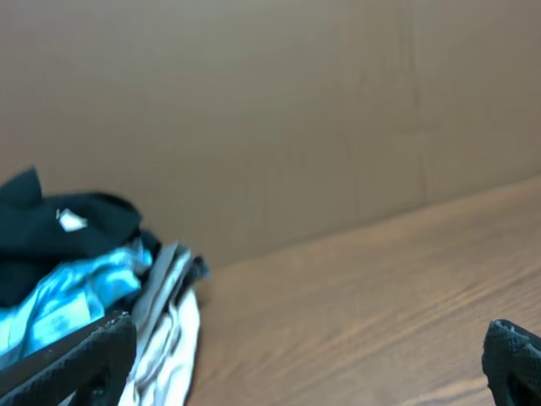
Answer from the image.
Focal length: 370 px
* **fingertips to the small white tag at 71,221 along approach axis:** 10 inches
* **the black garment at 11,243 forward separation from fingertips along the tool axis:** 8 inches
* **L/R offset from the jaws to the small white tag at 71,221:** 9 inches left
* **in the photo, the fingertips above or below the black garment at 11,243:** below
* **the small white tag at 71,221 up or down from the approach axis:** down
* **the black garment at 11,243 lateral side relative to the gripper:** left
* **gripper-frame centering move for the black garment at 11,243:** 10 inches left, 4 inches down
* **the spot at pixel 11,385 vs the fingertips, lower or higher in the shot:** lower
